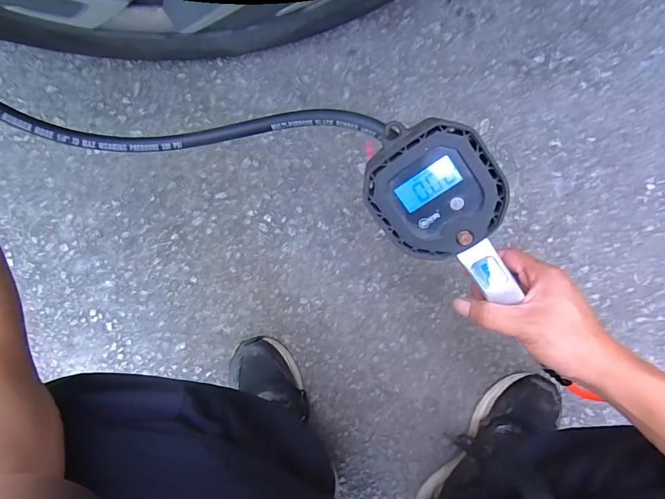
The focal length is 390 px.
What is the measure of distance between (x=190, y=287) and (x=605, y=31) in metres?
0.699

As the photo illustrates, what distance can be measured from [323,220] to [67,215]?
399 millimetres

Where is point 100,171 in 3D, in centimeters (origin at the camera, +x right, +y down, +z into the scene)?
(-36.3, -12.1, 57.4)

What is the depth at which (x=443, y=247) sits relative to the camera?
1.035 feet

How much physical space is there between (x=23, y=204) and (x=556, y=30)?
2.712 feet

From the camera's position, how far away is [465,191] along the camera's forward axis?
0.985 ft

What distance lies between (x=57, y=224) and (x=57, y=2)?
0.320m

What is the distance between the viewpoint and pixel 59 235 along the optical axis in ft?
1.884

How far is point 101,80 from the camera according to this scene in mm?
560

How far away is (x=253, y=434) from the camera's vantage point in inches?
15.29

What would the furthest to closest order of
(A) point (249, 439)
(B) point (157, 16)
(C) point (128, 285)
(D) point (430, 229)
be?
(C) point (128, 285)
(B) point (157, 16)
(A) point (249, 439)
(D) point (430, 229)

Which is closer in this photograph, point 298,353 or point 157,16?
point 157,16

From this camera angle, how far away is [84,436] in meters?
0.226

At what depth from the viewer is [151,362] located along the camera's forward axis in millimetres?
597

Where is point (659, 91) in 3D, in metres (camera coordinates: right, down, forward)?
(0.450, -0.220, 0.601)

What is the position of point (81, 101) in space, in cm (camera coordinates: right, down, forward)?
(-38.5, -22.6, 56.0)

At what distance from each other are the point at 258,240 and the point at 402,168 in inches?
13.32

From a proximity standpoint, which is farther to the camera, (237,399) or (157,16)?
(157,16)

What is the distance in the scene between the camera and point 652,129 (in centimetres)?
60.3

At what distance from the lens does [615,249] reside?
616 mm

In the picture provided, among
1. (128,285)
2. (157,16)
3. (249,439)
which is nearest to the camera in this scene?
(249,439)

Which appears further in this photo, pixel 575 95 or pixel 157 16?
pixel 575 95

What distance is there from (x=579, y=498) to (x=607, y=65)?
0.550m
